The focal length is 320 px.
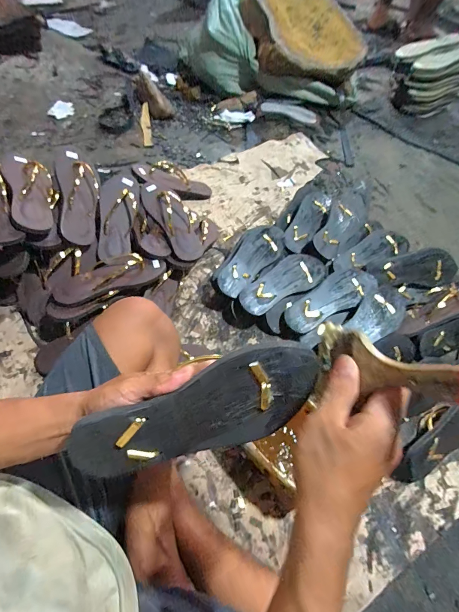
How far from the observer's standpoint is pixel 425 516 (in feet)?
1.858

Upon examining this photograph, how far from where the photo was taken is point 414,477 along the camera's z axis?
590mm

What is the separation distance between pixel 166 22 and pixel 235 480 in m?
2.301

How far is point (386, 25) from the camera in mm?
1774

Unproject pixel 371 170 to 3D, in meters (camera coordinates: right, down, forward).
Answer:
(0.482, -0.459, 1.099)

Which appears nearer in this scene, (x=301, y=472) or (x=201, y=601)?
(x=301, y=472)

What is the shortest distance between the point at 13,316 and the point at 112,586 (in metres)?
0.576

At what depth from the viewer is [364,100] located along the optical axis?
1316 millimetres

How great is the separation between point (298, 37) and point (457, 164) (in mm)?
745

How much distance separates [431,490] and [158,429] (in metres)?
0.559

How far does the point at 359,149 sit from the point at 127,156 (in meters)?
0.821

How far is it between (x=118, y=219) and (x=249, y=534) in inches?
27.01

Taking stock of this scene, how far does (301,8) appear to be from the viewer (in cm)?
121.1

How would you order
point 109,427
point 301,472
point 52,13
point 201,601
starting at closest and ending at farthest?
point 301,472 → point 109,427 → point 201,601 → point 52,13

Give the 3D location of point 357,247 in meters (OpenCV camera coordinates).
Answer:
(0.319, -0.145, 0.809)

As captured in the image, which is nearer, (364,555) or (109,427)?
(109,427)

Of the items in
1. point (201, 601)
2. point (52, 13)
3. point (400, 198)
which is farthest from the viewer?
point (52, 13)

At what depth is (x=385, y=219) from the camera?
3.231 ft

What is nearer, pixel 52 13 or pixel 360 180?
pixel 360 180

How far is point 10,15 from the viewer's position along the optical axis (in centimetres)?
145.8

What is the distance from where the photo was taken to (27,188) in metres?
0.660

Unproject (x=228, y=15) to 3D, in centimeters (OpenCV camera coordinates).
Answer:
(-0.2, -109.2, 122.0)

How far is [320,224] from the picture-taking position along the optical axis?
2.794 feet
